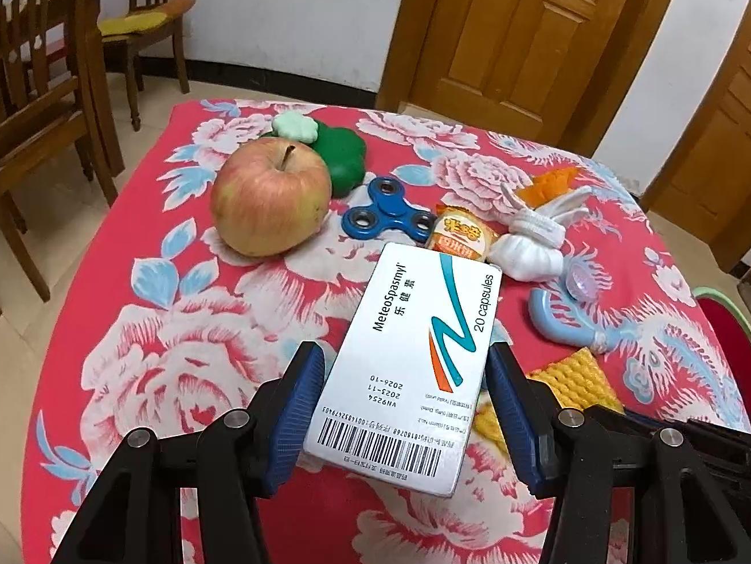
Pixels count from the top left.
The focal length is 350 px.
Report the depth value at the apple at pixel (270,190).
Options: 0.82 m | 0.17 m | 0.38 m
0.17 m
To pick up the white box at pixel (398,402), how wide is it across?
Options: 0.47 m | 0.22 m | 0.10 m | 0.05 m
0.05 m
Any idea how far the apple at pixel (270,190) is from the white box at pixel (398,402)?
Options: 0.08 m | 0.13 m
0.13 m
